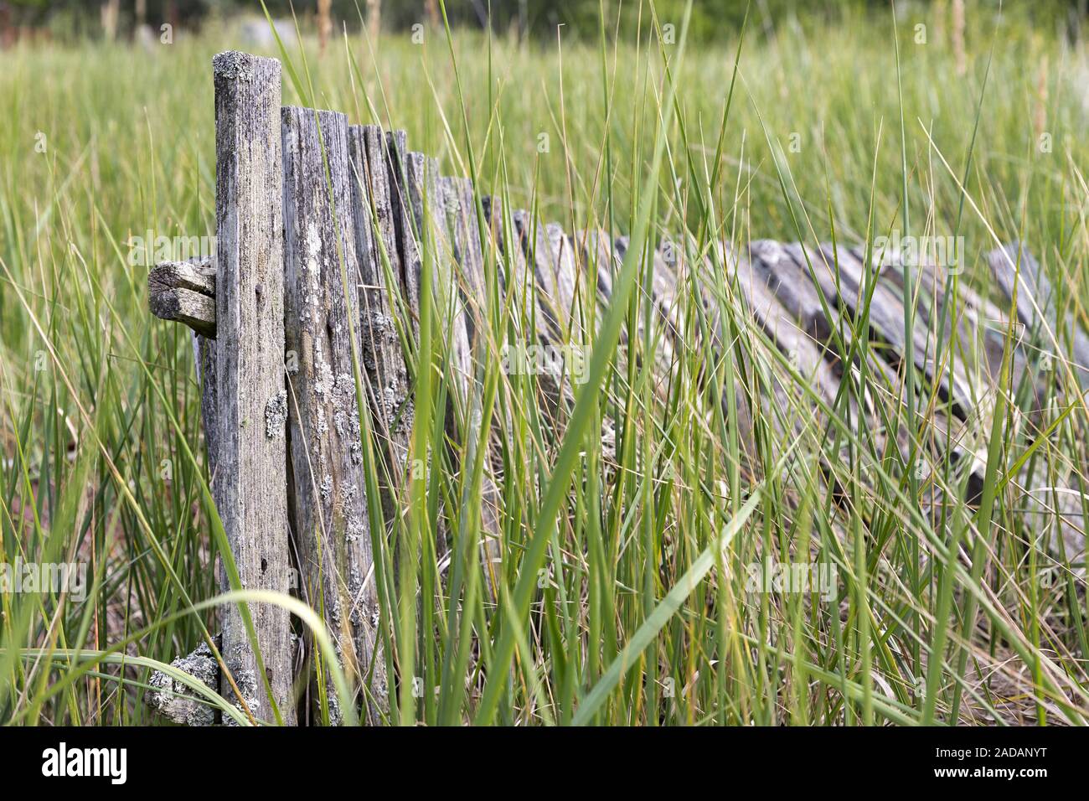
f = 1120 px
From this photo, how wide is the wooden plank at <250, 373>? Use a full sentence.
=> To fit around the wooden plank at <250, 373>, the fingers should spread 0.07 m.
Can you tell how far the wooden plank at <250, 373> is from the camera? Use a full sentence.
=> The camera depth at the wooden plank at <250, 373> is 1.27 m.
